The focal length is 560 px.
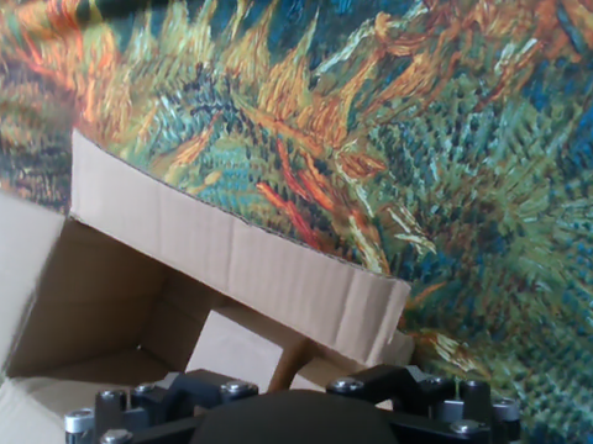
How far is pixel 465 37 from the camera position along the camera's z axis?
41.6 cm

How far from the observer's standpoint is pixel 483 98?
40.8 cm

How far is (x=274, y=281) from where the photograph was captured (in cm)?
27.5

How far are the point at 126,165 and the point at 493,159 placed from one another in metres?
0.256

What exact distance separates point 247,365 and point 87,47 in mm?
333

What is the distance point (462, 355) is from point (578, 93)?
0.201m

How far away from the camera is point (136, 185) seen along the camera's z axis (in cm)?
29.1

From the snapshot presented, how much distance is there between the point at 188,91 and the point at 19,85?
17.8cm

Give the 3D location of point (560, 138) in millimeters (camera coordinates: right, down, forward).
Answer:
(184, -58, 390)

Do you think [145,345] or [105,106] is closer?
[145,345]

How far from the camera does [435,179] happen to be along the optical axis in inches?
16.24

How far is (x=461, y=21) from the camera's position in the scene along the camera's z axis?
1.369ft

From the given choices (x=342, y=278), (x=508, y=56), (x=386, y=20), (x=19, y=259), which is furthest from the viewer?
(x=386, y=20)

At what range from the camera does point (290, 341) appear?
39.1 cm

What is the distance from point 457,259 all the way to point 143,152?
0.280m

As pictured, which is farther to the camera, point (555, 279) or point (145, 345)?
point (145, 345)

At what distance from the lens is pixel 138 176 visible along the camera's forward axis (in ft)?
0.942

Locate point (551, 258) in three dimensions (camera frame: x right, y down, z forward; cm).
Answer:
(17.5, 2.5, 38.3)

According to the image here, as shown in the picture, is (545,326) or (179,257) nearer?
(179,257)

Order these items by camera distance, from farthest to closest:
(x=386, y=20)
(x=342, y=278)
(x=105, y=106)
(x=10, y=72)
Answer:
1. (x=10, y=72)
2. (x=105, y=106)
3. (x=386, y=20)
4. (x=342, y=278)

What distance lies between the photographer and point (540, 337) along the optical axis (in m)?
0.381

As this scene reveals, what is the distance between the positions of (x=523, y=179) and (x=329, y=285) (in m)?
0.207

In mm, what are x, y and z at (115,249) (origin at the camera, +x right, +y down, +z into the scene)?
(-125, 19, 387)
